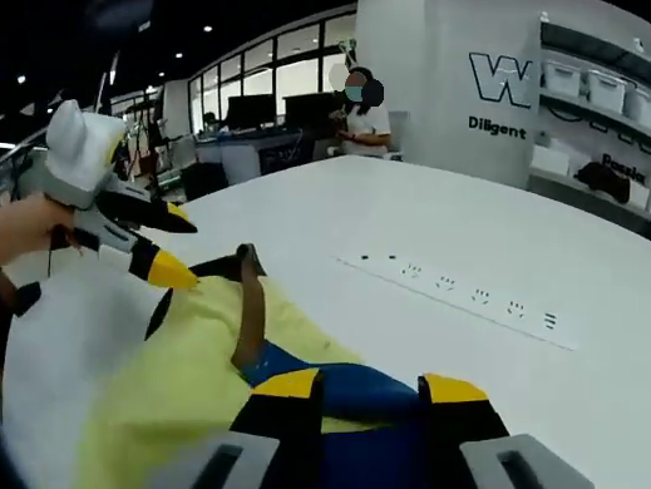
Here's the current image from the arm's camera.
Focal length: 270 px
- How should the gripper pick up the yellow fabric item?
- Pinch a fold gently and lift slowly
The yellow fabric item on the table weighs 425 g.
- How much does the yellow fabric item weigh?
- 425 g
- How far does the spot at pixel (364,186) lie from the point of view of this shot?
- about 59.8 cm
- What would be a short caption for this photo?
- Grippers handling yellow fabric on a white table
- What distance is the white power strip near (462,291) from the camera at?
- about 25.1 cm
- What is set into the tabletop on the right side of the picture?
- A row of power outlets
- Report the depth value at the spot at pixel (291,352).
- about 19.0 cm
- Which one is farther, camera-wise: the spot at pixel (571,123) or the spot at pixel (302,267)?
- the spot at pixel (571,123)
